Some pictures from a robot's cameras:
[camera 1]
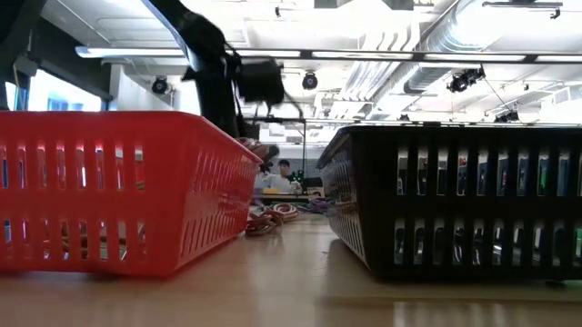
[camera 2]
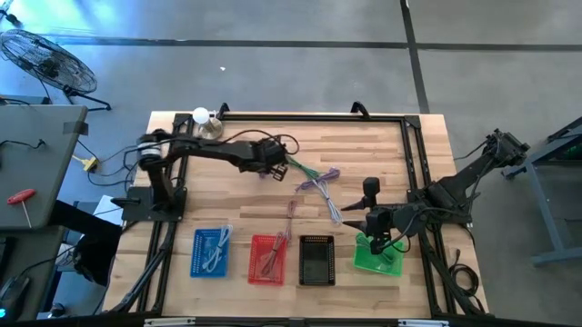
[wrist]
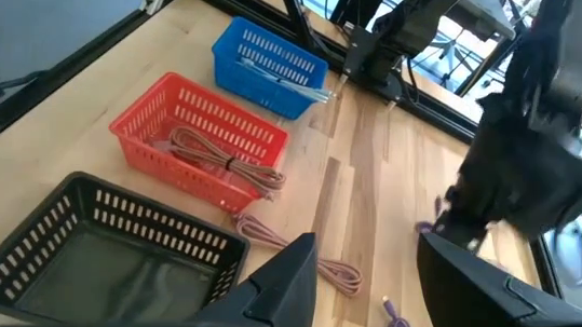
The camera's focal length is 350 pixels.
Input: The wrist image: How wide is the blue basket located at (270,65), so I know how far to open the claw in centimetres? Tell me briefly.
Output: Close to 16.1 cm.
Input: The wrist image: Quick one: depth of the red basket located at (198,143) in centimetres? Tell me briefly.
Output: Maybe 39.5 cm.
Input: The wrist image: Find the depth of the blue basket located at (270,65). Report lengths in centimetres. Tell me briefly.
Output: Depth: 55.9 cm.
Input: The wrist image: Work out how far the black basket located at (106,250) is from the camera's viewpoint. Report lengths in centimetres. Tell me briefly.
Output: It's 30.6 cm away.
